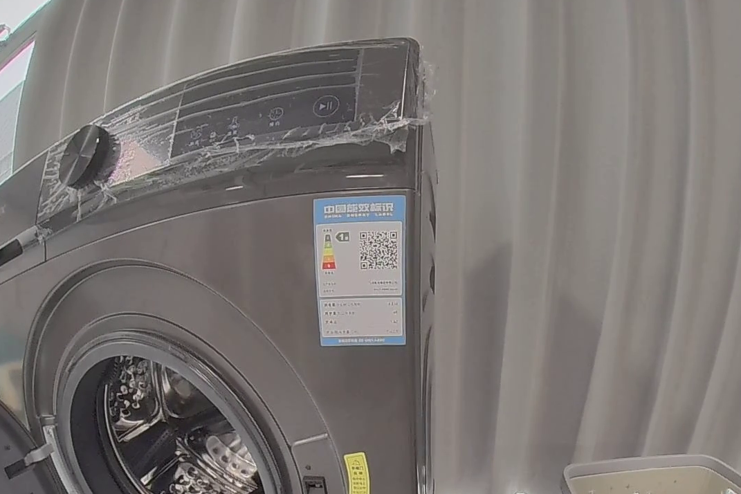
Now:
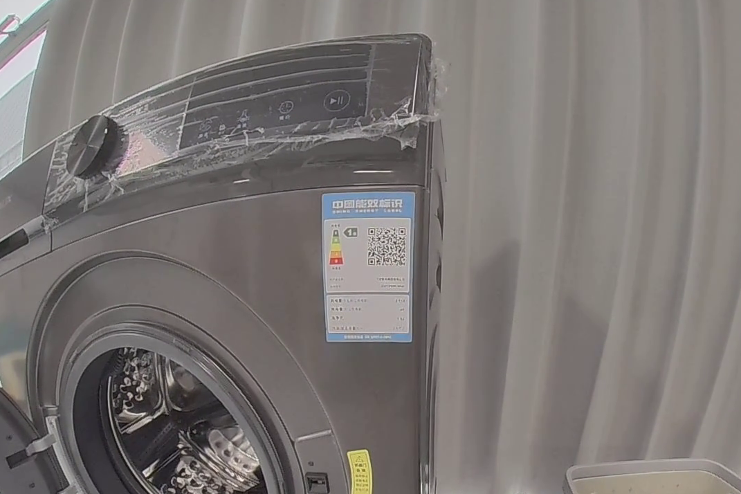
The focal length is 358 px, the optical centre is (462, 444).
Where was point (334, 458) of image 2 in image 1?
[331, 461]
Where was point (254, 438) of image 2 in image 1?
[252, 444]
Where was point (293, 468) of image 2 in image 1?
[291, 472]
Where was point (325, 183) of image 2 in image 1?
[316, 188]
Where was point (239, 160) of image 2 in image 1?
[231, 167]
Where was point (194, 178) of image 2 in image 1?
[186, 186]
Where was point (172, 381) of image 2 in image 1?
[169, 388]
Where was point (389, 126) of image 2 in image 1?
[378, 130]
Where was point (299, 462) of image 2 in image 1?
[297, 466]
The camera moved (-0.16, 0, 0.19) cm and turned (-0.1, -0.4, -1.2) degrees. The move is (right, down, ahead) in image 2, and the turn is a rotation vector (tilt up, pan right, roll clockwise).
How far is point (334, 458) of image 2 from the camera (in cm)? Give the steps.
Match in image 1: (331, 461)
Lens distortion: small
Without the rotation = (331, 461) rotated by (0.1, 0.4, 1.2) degrees = (334, 458)
Shift in x = 334 − 334 = 0 px, too small to triangulate
Depth ≈ 31.5 cm
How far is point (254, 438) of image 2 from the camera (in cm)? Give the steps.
Match in image 1: (252, 444)
Lens distortion: too large to triangulate
Depth ≈ 30.3 cm
